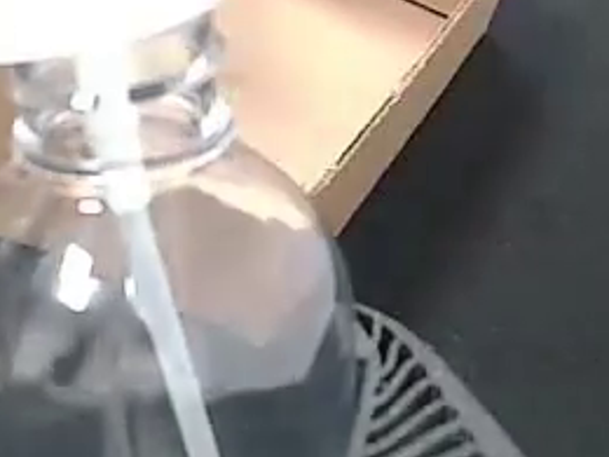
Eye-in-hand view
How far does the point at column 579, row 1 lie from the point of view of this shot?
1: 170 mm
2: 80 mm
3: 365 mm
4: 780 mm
3
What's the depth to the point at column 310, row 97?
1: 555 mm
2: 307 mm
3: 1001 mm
2
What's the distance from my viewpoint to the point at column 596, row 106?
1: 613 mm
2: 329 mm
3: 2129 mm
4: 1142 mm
2
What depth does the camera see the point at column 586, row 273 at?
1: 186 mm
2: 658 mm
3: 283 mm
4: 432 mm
3
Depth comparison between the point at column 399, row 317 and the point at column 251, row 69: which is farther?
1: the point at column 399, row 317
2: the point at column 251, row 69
2
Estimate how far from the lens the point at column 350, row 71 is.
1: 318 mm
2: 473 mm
1
